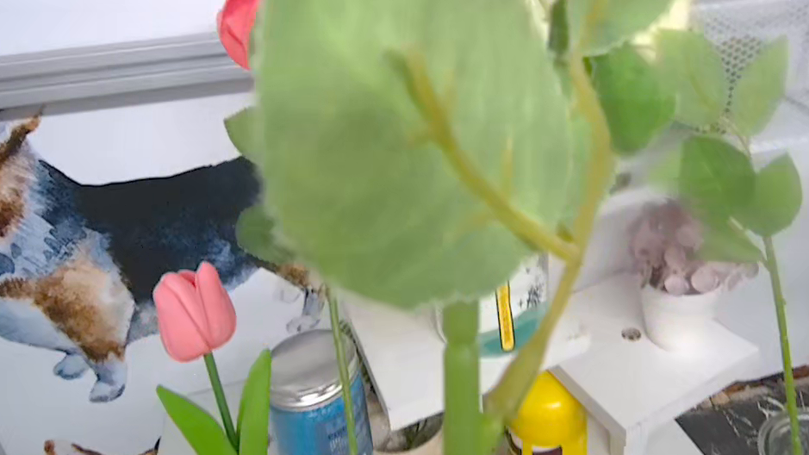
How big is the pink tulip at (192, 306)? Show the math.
Actual size ≈ 4.2 cm
Edges: (180, 271), (208, 354)
Size in pixels = sqrt((208 - 180)^2 + (354 - 271)^2) = 88 px
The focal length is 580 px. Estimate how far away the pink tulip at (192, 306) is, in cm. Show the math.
Depth = focal length * actual size / size in pixels = 580 * 4.2 / 88 = 27.7 cm
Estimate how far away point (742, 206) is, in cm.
33.2
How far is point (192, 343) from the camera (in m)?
0.29
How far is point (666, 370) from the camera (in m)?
0.47
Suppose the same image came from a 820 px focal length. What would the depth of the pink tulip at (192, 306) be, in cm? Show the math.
Depth = focal length * actual size / size in pixels = 820 * 4.2 / 88 = 39.1 cm
